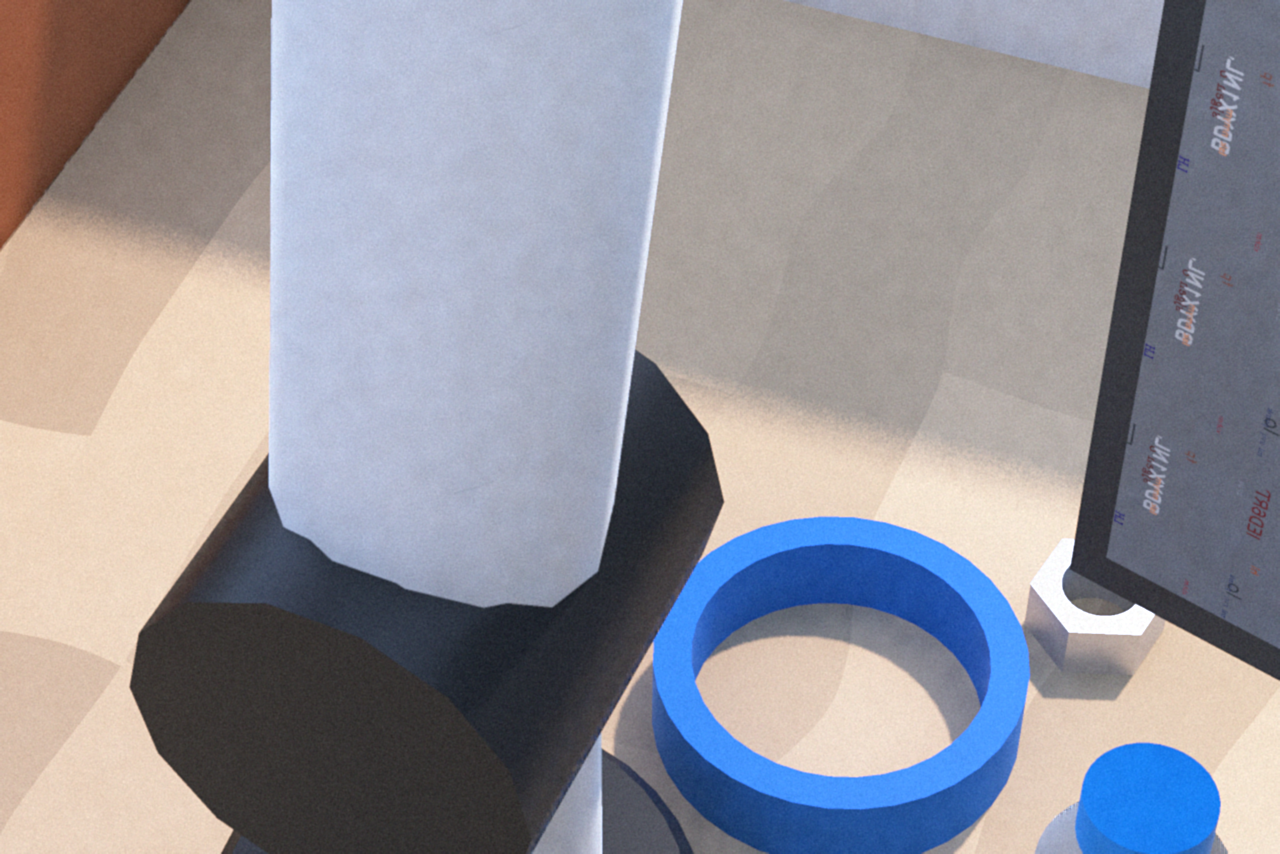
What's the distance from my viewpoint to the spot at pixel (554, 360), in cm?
54.2 cm.

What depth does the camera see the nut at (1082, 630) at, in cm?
79.7 cm.

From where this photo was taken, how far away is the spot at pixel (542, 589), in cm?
59.2 cm.

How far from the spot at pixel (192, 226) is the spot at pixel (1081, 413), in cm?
27.0 cm.

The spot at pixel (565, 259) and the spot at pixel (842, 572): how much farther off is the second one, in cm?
29.3 cm.

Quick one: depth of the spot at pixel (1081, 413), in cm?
87.5 cm.

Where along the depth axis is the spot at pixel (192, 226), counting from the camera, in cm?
92.5 cm.

